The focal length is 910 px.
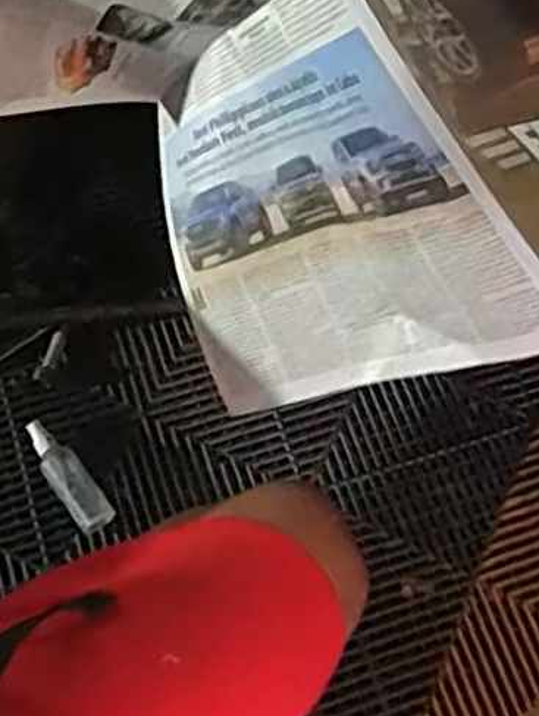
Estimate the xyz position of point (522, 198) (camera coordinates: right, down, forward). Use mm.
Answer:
(135, -85, 490)

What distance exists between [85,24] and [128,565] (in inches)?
15.08

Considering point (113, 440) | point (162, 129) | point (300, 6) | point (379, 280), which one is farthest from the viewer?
point (113, 440)

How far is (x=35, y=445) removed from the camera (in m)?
0.966

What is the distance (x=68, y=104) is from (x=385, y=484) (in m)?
0.526

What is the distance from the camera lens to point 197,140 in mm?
691

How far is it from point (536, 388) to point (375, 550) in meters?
0.267

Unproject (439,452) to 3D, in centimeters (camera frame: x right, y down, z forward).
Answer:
(18.8, 10.5, 101.5)

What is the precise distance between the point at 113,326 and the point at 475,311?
1.762 ft

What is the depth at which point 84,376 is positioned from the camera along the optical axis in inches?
39.61

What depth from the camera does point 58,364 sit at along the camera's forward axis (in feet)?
3.281

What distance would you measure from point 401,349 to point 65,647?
1.007 ft

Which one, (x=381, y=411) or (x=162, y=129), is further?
(x=381, y=411)

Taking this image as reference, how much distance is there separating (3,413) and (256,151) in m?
0.475

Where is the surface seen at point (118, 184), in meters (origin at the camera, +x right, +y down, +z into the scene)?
(-0.186, -0.214, 1.110)

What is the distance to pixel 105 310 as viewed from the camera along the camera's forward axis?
1029 millimetres

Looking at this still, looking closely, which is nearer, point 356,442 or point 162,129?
point 162,129

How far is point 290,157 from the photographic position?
64.4cm

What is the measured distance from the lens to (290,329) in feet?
2.319

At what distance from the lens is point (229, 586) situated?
60.8cm

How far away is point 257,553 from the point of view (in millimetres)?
623

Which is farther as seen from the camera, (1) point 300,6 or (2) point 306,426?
(2) point 306,426

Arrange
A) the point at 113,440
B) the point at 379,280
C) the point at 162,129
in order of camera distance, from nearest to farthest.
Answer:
the point at 379,280 → the point at 162,129 → the point at 113,440
